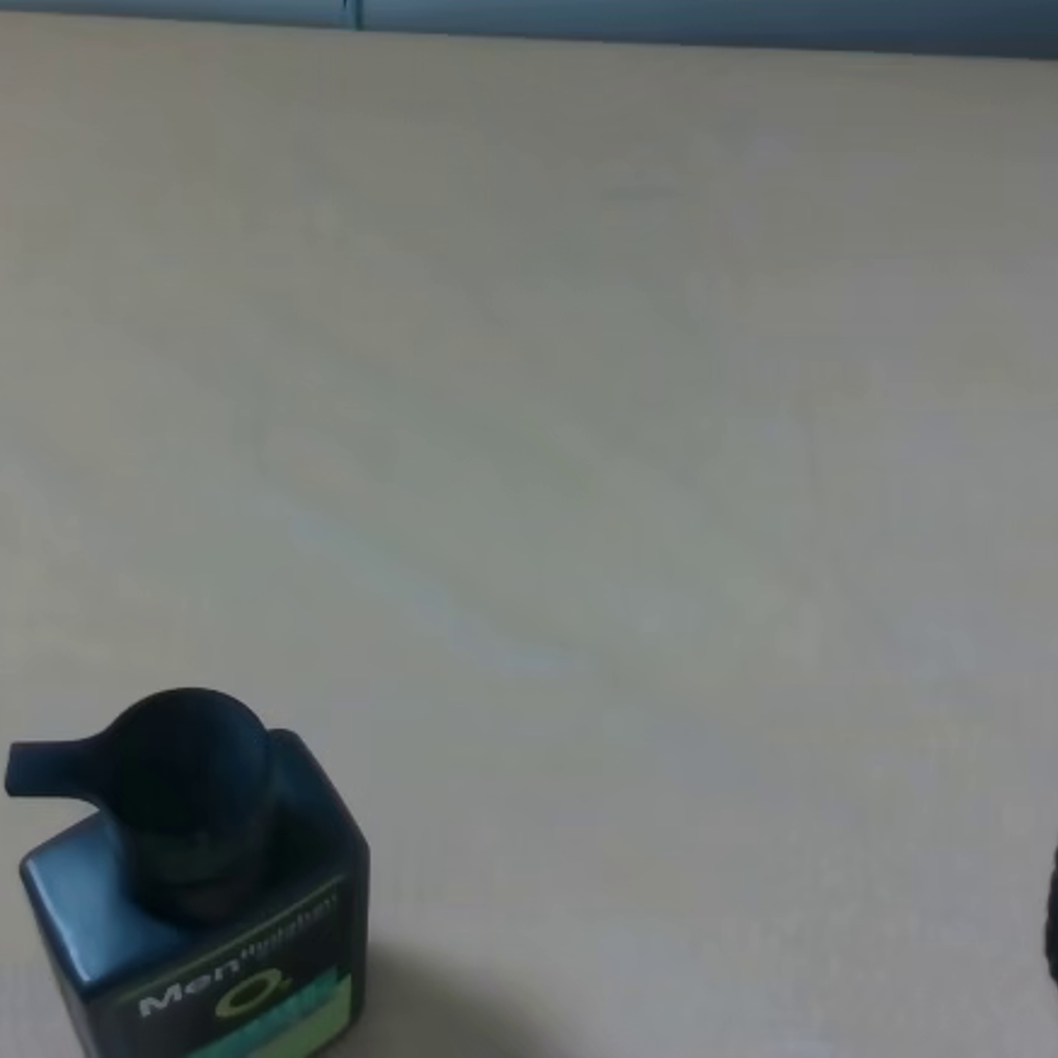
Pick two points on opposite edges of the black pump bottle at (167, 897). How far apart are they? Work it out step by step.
True size ≈ 6.3 cm
Opposite edges: (45, 939), (357, 832)
Apparent size = √((357 − 45)² + (939 − 832)²) = 330 px
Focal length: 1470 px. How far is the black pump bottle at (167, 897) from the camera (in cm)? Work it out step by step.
Distance = focal length × true size ÷ apparent size = 1470 × 6.3 ÷ 330 = 28.1 cm
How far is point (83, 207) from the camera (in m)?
0.579
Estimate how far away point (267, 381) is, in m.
0.524
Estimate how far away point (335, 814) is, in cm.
30.6
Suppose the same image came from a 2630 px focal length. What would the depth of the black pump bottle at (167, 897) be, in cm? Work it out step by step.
Distance = focal length × true size ÷ apparent size = 2630 × 6.3 ÷ 330 = 50.2 cm
